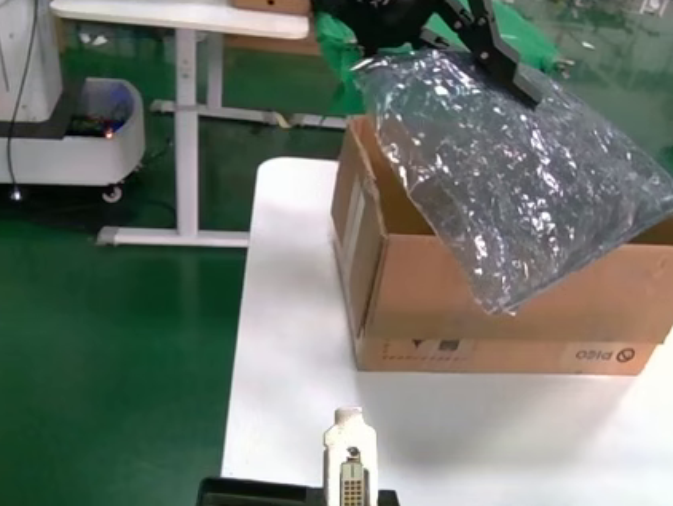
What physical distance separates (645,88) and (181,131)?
10.839 feet

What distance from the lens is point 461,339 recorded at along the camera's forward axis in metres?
0.61

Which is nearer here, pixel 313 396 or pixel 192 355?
pixel 313 396

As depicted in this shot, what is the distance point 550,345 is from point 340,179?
298mm

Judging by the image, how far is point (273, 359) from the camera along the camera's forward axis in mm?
626

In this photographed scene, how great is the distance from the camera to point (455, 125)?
15.17 inches

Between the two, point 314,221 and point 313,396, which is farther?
point 314,221

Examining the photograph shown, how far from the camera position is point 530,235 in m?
0.37

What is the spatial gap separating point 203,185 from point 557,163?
77.74 inches

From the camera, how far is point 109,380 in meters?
1.47

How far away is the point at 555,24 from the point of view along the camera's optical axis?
4.98 m

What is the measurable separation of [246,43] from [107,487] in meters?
2.82

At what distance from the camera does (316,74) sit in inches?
131.79

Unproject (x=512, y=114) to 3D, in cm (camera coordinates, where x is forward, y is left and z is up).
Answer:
(41.1, -11.4, 9.0)

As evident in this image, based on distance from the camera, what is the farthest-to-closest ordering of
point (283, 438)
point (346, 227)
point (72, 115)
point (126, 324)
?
point (72, 115), point (126, 324), point (346, 227), point (283, 438)

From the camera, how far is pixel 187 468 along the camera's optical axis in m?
1.30

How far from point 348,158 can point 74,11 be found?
1061mm

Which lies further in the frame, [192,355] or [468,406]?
[192,355]

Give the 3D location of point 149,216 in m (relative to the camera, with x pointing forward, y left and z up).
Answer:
(2.043, 0.617, 0.120)

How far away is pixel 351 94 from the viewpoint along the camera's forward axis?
4.938 feet

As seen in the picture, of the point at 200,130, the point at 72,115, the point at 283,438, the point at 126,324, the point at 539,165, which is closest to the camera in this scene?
the point at 539,165

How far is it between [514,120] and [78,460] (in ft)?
3.95

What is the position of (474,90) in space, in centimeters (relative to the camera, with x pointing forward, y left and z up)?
(40.5, -8.8, 10.3)
